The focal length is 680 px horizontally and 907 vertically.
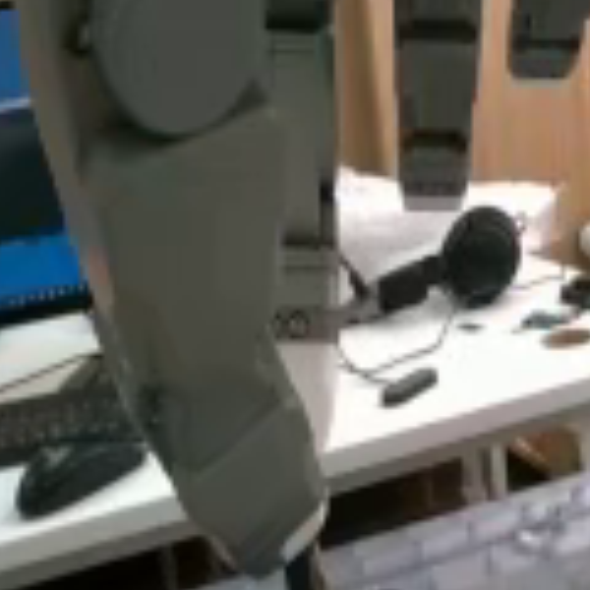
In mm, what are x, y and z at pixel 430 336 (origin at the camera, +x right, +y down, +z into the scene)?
(167, 39, 819)

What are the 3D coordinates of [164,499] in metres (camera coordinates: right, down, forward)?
(-0.106, 0.128, 0.584)

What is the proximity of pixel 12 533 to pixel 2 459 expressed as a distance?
170mm

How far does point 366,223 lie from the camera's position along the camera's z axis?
98.4 cm

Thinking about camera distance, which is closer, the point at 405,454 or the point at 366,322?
the point at 405,454

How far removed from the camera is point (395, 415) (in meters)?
0.626

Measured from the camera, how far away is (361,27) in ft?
8.170

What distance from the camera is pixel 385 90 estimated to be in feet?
7.867

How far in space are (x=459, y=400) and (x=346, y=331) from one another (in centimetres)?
32.1

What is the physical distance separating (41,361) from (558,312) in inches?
32.35

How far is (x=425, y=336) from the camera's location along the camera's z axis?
0.822 m

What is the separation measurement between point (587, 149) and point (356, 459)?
2.295 metres

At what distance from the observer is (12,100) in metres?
0.952

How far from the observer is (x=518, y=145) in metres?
2.489

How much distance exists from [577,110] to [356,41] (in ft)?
2.922

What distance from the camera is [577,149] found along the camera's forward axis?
2.521 metres

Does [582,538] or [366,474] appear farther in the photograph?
[366,474]

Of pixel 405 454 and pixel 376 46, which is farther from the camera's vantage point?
pixel 376 46

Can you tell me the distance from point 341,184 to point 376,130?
1522 millimetres

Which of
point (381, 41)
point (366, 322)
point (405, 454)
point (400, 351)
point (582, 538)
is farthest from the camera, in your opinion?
point (381, 41)

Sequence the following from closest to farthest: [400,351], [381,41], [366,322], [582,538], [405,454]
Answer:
[582,538] < [405,454] < [400,351] < [366,322] < [381,41]

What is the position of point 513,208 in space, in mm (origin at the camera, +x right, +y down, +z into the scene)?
(338, -101, 1007)

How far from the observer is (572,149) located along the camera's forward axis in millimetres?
2520
